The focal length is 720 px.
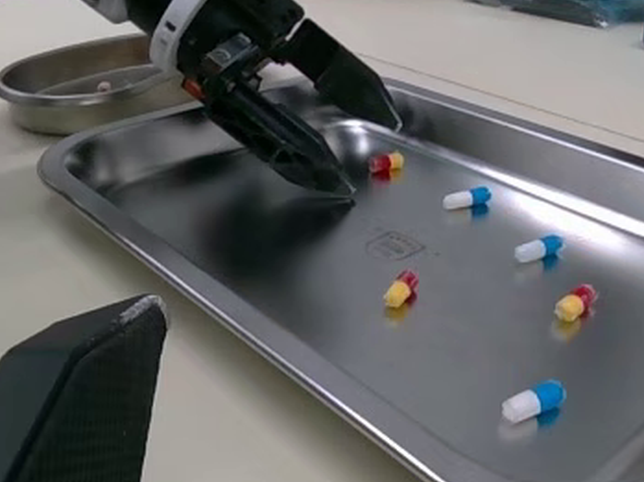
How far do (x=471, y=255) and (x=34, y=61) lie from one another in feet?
1.099

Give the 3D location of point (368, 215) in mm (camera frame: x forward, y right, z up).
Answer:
(335, 22, 12)

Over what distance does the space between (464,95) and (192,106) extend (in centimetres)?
21.4

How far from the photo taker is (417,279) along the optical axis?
0.282 m

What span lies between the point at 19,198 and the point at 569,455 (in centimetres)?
28.4

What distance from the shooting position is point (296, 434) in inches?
8.35

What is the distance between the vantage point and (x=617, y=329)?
254mm

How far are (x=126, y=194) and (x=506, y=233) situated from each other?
18.2cm

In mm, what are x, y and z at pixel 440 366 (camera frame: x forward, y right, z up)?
(239, 40, -42)

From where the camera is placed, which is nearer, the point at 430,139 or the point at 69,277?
the point at 69,277

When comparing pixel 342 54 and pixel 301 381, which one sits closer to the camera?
pixel 301 381

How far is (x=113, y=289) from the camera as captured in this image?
289 mm

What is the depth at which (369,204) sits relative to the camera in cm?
34.4

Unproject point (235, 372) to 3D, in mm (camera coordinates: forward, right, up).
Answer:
(239, -29, -44)

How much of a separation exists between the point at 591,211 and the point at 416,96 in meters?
0.125

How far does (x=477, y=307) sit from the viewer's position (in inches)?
10.60

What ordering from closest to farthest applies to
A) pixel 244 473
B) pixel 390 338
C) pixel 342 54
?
pixel 244 473, pixel 390 338, pixel 342 54

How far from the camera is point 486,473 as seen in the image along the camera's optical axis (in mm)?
167

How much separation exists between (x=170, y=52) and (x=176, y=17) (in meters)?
0.016

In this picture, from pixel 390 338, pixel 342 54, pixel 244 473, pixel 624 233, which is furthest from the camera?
pixel 342 54

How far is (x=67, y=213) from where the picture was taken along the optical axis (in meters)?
0.345

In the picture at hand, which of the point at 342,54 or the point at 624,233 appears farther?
the point at 342,54

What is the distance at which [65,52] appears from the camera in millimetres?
500
